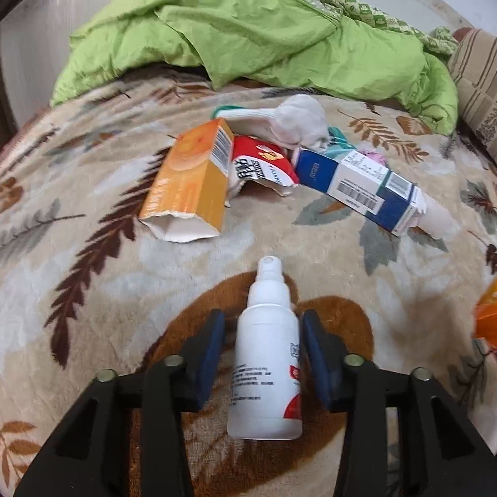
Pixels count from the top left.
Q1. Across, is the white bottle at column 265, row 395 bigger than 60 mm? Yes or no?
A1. no

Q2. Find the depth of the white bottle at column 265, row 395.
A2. approximately 8.0 cm

